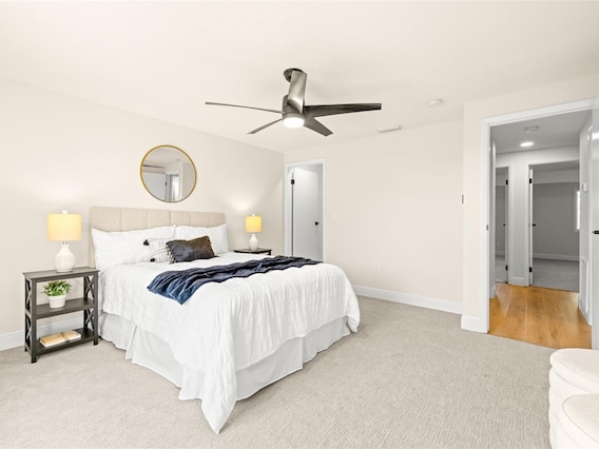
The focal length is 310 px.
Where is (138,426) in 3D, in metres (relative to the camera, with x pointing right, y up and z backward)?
(-0.92, -1.16, -1.76)

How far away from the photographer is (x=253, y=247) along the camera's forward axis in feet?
16.3

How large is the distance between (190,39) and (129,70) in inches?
32.9

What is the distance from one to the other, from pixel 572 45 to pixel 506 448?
2773 millimetres

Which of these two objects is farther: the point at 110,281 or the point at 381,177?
the point at 381,177

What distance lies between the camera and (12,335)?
2846 millimetres

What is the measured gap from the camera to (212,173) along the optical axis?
15.3 ft

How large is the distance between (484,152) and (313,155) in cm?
284

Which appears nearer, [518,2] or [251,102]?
[518,2]

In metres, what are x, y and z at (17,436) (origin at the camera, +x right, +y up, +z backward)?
(-1.53, -1.15, -1.67)

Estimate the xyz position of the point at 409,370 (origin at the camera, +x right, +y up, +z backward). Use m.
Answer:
(0.88, -1.16, -2.47)

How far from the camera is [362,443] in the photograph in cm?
165

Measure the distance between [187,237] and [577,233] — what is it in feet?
32.4

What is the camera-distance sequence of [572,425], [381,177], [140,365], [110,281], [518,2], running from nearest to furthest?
[572,425], [518,2], [140,365], [110,281], [381,177]

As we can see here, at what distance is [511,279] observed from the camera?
5.73m

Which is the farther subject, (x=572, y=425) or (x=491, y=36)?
(x=491, y=36)

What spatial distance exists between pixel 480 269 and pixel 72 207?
4.38 metres

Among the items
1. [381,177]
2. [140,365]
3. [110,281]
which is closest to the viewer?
[140,365]

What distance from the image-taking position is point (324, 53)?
2368 mm

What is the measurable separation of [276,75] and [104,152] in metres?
2.21

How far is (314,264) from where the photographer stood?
3130 millimetres

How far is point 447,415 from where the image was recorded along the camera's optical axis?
6.21 ft

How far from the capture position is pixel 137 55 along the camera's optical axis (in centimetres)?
245
